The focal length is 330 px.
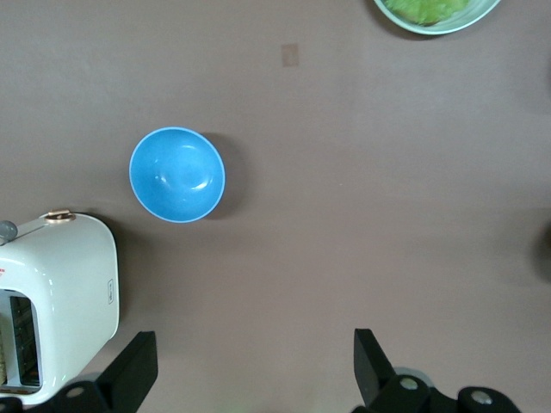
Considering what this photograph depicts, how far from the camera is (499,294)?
21.72 inches

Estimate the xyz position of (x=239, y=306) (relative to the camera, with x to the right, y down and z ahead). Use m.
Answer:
(-0.066, 0.166, 0.572)

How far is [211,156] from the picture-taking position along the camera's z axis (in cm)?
48.4

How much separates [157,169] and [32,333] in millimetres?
277

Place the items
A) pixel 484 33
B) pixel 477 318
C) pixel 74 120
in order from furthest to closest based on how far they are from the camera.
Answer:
1. pixel 477 318
2. pixel 74 120
3. pixel 484 33

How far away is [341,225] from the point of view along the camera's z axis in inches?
20.87

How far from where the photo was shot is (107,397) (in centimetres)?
10.9

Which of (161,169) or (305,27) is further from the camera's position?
(161,169)

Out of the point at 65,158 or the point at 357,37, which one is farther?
the point at 65,158

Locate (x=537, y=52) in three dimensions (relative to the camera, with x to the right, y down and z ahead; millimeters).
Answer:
(359, -218, 459)

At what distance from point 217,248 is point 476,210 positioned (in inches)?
16.33

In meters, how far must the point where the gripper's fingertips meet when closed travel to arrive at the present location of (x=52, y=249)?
0.37

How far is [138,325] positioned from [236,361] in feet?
0.61

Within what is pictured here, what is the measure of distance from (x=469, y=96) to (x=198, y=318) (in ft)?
1.82

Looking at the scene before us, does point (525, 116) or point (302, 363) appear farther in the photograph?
point (302, 363)

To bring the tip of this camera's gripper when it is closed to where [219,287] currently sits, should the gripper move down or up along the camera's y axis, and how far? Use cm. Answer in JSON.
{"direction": "down", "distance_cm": 6.9}

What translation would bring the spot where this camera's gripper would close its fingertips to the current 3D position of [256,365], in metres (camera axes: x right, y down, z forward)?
(-0.028, 0.218, 0.436)

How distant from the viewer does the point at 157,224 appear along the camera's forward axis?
540 millimetres

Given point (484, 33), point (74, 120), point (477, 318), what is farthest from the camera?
point (477, 318)

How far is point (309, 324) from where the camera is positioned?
22.69 inches

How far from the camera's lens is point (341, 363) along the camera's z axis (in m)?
0.59

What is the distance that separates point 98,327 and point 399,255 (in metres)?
0.48

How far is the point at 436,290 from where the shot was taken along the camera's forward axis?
55.3 cm

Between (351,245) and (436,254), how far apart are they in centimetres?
13.9

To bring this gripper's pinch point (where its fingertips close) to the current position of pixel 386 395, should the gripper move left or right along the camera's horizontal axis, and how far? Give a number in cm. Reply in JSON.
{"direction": "right", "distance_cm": 4.3}

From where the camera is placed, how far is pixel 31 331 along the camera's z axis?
0.44 metres

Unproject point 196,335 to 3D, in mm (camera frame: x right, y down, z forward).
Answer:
(-144, 222, 589)
